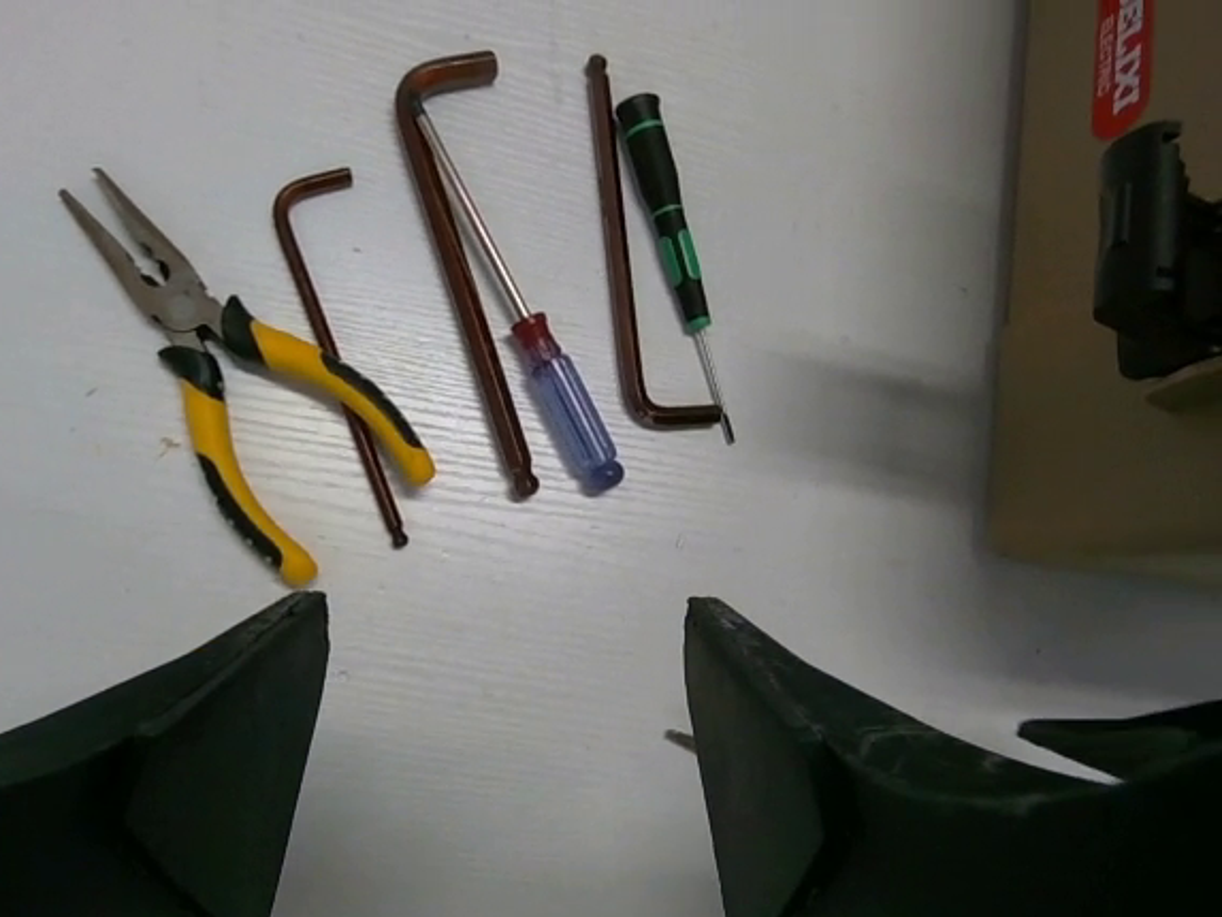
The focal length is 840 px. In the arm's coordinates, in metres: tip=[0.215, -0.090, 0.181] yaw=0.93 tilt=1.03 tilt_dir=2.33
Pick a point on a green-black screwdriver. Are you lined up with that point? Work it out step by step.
Green-black screwdriver: pixel (640, 111)
Going straight down, the gripper lands at: (396, 616)
Error right in the image ≈ 0.094 m
Error up in the image ≈ 0.206 m
Image right, in the arm's axes = (cos(yaw), sin(yaw)) = (cos(0.93), sin(0.93)) = (0.598, 0.802)
Image up, in the arm's axes = (-sin(yaw), cos(yaw)) = (-0.802, 0.598)
Move = error right · image right + error up · image up = 0.094 · (0.598, 0.802) + 0.206 · (-0.802, 0.598) = (-0.109, 0.199) m
Goal = tip + move = (0.215, -0.090) + (-0.109, 0.199) = (0.106, 0.109) m
Length of the move = √((-0.109)² + 0.199²) = 0.227 m
Lined up (within 0.02 m)? 0.227 ≥ 0.02, so no
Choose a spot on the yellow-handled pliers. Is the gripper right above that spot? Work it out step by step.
Yellow-handled pliers: pixel (180, 303)
Going straight down, the gripper lands at: (396, 616)
Error right in the image ≈ -0.080 m
Error up in the image ≈ 0.111 m
Image right, in the arm's axes = (cos(yaw), sin(yaw)) = (cos(0.93), sin(0.93)) = (0.598, 0.802)
Image up, in the arm's axes = (-sin(yaw), cos(yaw)) = (-0.802, 0.598)
Move = error right · image right + error up · image up = -0.080 · (0.598, 0.802) + 0.111 · (-0.802, 0.598) = (-0.137, 0.002) m
Goal = tip + move = (0.215, -0.090) + (-0.137, 0.002) = (0.078, -0.088) m
Length of the move = √((-0.137)² + 0.002²) = 0.137 m
Lined up (within 0.02 m)? 0.137 ≥ 0.02, so no
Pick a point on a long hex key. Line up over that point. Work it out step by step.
Long hex key: pixel (338, 180)
Going straight down, the gripper lands at: (396, 616)
Error right in the image ≈ -0.026 m
Error up in the image ≈ 0.167 m
Image right, in the arm's axes = (cos(yaw), sin(yaw)) = (cos(0.93), sin(0.93)) = (0.598, 0.802)
Image up, in the arm's axes = (-sin(yaw), cos(yaw)) = (-0.802, 0.598)
Move = error right · image right + error up · image up = -0.026 · (0.598, 0.802) + 0.167 · (-0.802, 0.598) = (-0.149, 0.079) m
Goal = tip + move = (0.215, -0.090) + (-0.149, 0.079) = (0.066, -0.011) m
Length of the move = √((-0.149)² + 0.079²) = 0.169 m
Lined up to begin with (within 0.02 m)? 0.169 ≥ 0.02, so no
